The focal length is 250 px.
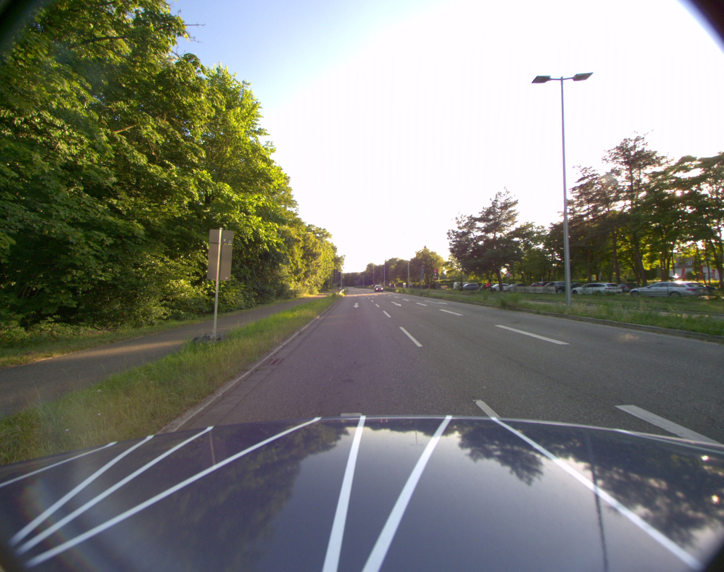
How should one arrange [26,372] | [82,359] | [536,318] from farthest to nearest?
[536,318] > [82,359] > [26,372]

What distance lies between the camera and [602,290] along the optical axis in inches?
1072

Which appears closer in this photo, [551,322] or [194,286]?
[551,322]

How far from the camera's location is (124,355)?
6101 millimetres

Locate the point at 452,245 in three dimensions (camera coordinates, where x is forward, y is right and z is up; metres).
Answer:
(39.72, 13.87, 6.71)

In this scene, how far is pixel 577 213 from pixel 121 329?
201 ft

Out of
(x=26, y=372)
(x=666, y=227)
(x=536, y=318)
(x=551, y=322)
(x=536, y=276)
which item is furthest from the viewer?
(x=536, y=276)

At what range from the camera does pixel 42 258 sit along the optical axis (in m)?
6.72

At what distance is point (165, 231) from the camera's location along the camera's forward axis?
1036cm

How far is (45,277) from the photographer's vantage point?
7068 millimetres

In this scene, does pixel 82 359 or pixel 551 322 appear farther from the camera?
pixel 551 322

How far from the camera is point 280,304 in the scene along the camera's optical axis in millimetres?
21323

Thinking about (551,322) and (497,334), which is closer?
(497,334)

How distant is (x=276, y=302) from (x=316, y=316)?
12.2 meters

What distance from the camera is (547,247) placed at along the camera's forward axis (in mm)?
47552

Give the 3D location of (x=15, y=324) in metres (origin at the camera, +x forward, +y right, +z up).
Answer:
(6.52, -8.93, -0.91)

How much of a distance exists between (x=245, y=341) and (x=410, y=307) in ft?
40.2

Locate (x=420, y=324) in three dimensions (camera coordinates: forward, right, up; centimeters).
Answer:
(1046, 236, -147)

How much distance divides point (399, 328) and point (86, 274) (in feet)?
32.8

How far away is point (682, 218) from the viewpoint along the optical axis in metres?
27.1

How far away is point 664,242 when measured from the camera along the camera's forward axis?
32.9 metres

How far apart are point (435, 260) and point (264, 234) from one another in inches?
2723

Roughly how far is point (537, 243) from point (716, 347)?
176 feet
